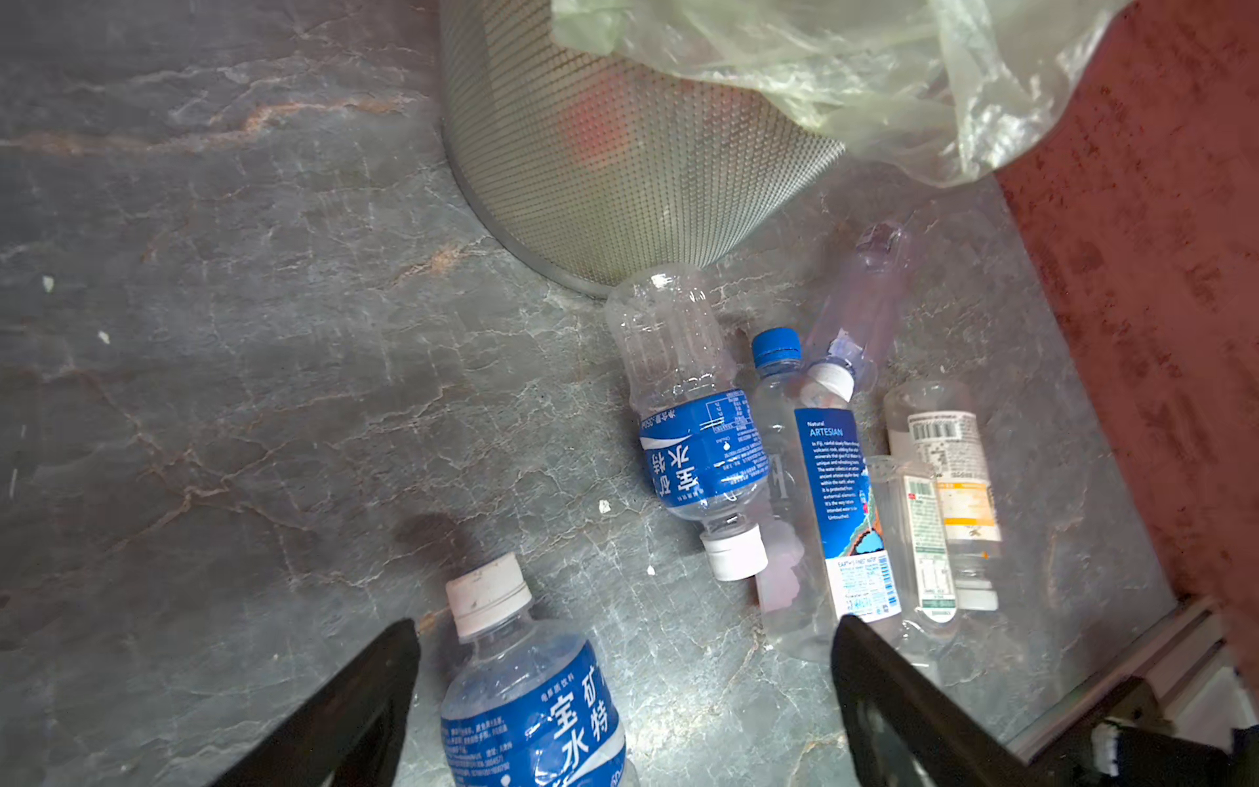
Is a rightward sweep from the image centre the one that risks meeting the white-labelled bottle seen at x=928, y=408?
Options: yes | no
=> yes
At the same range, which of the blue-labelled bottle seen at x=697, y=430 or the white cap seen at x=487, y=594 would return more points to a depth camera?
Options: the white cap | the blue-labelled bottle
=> the blue-labelled bottle
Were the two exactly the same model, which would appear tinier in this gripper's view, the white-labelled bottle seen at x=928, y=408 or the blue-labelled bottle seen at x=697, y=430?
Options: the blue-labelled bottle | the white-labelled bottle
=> the white-labelled bottle
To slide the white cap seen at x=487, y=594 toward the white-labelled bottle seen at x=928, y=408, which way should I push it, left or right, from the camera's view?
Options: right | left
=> right
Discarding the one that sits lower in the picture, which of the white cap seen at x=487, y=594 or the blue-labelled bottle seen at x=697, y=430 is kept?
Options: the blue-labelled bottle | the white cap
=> the blue-labelled bottle
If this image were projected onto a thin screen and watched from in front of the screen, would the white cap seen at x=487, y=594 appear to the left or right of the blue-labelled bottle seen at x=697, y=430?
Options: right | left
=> left
